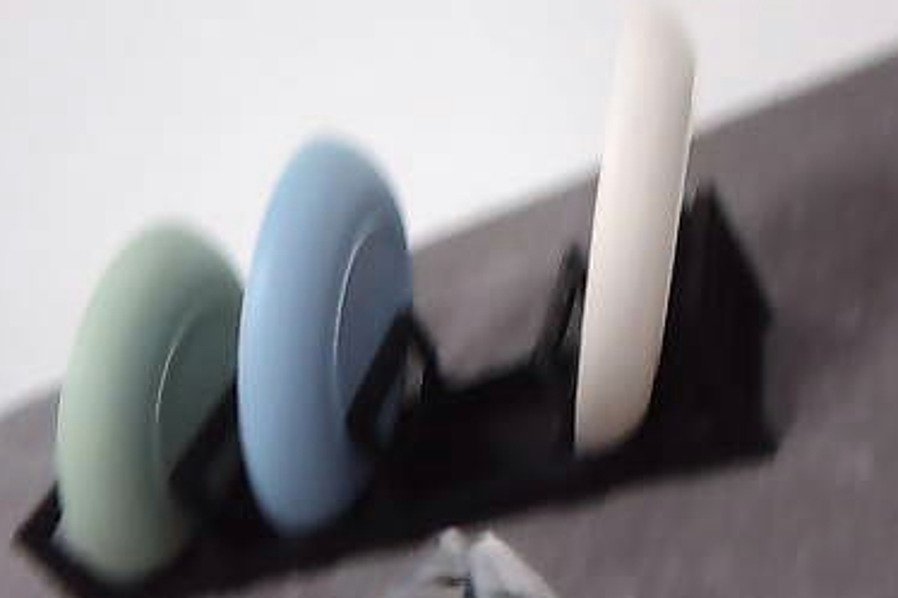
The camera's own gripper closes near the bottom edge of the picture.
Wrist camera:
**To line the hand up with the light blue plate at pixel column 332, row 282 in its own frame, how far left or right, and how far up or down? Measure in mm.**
left: 59 mm; down: 65 mm

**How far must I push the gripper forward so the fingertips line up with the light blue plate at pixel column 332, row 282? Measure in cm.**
33.3 cm

